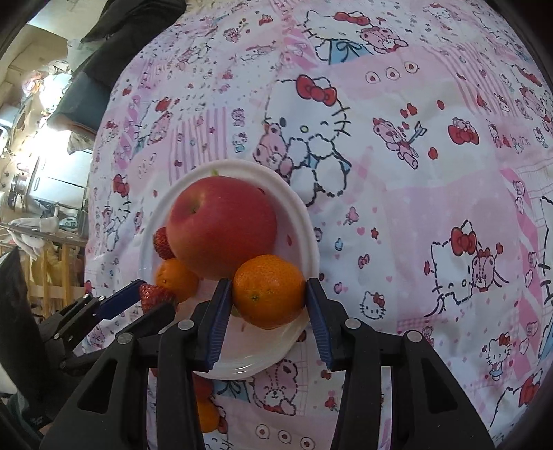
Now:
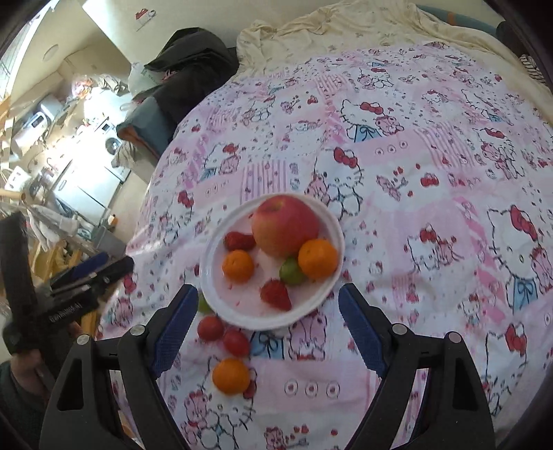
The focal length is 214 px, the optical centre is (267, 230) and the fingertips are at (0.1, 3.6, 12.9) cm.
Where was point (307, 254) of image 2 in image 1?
[249, 283]
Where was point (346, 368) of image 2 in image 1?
[320, 427]
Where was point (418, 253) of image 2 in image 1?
[446, 275]
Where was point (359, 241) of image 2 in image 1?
[347, 246]
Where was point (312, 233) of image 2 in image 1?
[263, 235]
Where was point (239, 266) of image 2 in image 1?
[173, 284]
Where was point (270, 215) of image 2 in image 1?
[186, 223]
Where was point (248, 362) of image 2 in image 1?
[213, 400]
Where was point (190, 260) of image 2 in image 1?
[134, 268]
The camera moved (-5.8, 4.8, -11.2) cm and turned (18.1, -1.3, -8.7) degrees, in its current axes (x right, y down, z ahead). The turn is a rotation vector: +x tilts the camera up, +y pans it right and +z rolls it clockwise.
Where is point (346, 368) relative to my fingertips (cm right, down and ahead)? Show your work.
Match in image 1: (320, 427)
Lens distortion: too large to triangulate
Depth by eye: about 16.6 cm
Right of the camera: about 7.6 cm
Down from the camera: about 13.5 cm
From the fingertips = (right, down, depth) - fingertips = (7.6, 13.5, 16.6) - (0.1, 3.6, 12.9) = (7.5, 9.9, 3.7) cm
Between the fingers? no
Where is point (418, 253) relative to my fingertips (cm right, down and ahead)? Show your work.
Match in image 1: (446, 275)
Lens distortion: too large to triangulate
Depth by eye: about 19.1 cm
Right of the camera: about 16.6 cm
Down from the camera: about 2.5 cm
From the fingertips = (right, down, depth) - fingertips = (16.6, 2.5, 19.1) - (0.1, 3.6, 12.9) = (16.5, -1.1, 6.2) cm
Between the fingers? no
